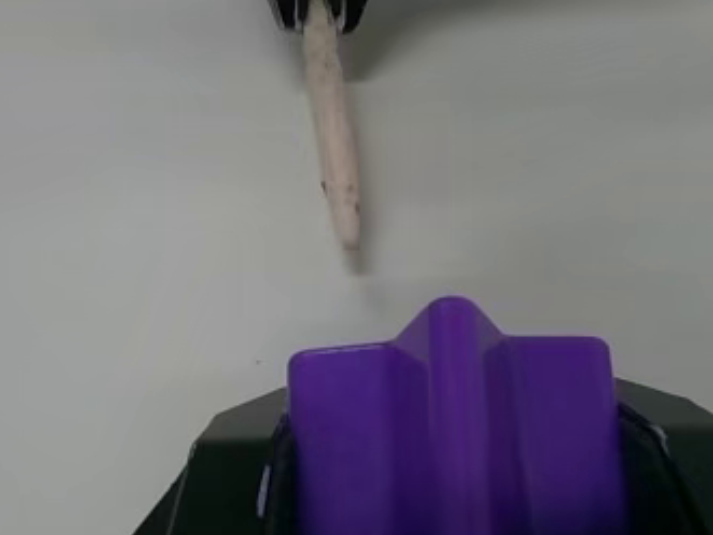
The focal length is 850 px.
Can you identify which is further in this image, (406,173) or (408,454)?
(406,173)

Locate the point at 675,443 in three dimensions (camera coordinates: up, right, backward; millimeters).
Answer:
(-15, 28, -72)

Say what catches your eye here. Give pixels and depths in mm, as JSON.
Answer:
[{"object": "purple block", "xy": [455, 477], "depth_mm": 74}]

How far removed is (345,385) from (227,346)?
33 mm

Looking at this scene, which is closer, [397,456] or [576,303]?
[397,456]

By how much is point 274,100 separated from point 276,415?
6.2cm

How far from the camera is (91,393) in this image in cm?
10.8

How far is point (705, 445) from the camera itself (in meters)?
0.07

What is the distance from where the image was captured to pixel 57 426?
4.15 inches

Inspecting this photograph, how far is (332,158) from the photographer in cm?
12.0

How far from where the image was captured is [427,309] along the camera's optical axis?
82mm

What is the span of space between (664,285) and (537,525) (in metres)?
0.05

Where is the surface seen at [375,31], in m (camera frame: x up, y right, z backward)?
(0.036, 0.003, -0.135)

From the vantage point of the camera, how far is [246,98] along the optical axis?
0.13m

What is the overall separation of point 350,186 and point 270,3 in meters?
0.03

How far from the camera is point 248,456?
7.3cm

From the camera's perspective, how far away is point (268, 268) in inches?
4.58
